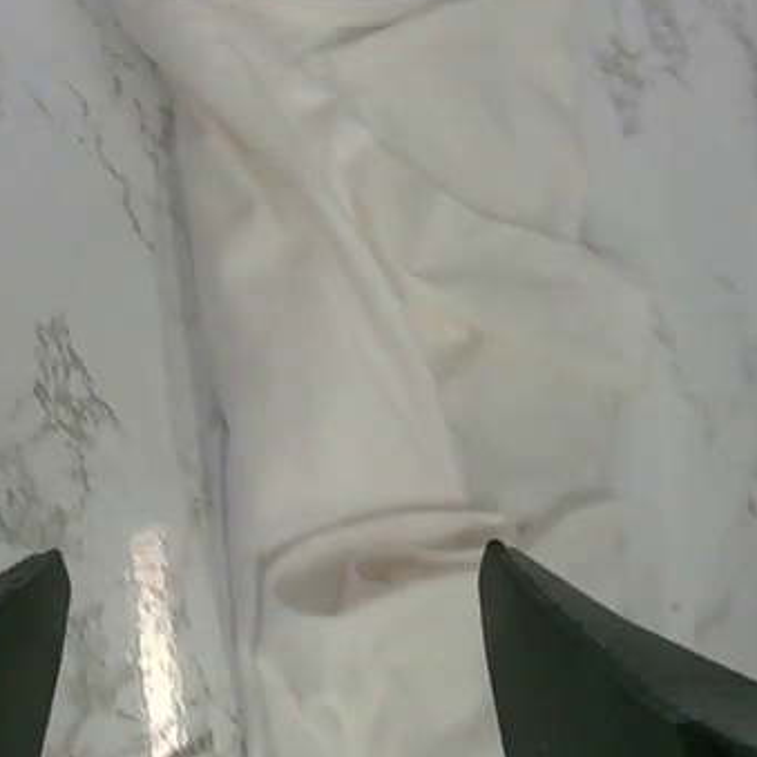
Question: Estimate the distance from the camera to the cloth at (427, 356).
Answer: Around 40.7 centimetres.

Question: Would you say the cloth at (427, 356) is left or right of the gripper?
Answer: From what I can see, right.

